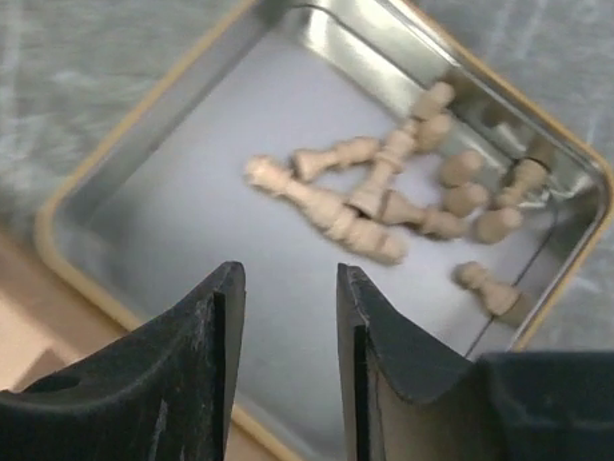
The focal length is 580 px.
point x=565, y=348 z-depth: 11.7 in.
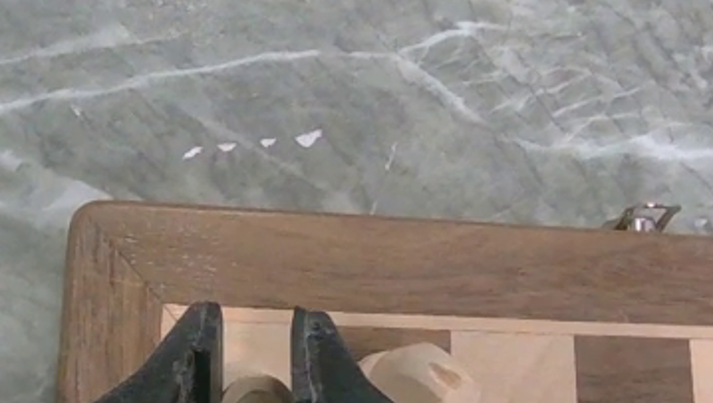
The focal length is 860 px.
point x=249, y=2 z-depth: 9.0 in.
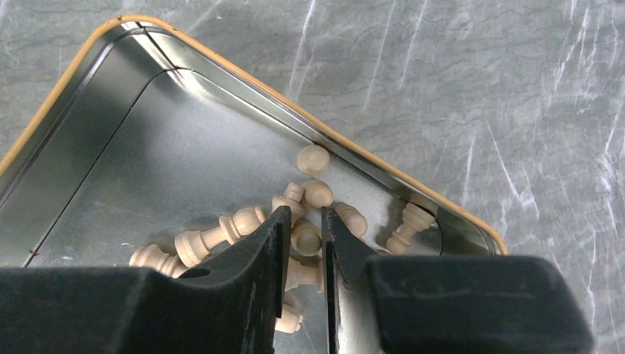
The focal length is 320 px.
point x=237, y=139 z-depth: 6.6 in.
